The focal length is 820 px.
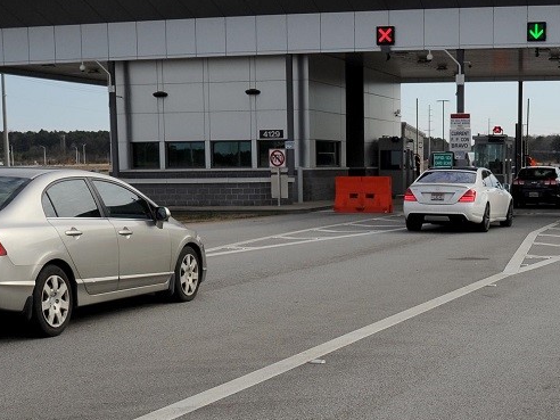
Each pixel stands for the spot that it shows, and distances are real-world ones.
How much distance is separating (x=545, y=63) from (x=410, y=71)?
22.3 feet

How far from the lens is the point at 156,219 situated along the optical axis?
365 inches

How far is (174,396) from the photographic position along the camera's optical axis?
5742 mm

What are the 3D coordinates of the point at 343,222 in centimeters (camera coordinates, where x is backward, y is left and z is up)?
(-2283, -175, -35)

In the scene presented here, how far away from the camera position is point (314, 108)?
3155 centimetres

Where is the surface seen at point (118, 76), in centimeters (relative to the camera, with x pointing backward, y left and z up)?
(-3311, 621, 522)

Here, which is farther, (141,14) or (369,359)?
(141,14)

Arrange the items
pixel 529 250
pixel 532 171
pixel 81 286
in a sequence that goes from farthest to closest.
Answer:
pixel 532 171 > pixel 529 250 > pixel 81 286

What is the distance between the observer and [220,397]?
5.66 metres

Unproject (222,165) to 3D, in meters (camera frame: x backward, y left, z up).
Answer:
(-32.06, 2.16, 1.71)

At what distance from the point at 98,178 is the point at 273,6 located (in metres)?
22.0

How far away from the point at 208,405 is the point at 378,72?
33.5 metres

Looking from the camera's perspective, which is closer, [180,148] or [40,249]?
[40,249]

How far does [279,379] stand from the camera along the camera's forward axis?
6083mm

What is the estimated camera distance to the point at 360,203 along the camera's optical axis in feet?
88.5

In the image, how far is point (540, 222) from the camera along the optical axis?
22.1 metres

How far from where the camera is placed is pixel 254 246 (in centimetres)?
1637

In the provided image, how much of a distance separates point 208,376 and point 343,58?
28350mm

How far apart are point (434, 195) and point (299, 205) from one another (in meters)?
11.5

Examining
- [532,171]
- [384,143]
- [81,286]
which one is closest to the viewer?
[81,286]

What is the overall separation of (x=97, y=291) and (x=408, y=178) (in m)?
30.1

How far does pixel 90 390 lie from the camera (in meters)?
5.97
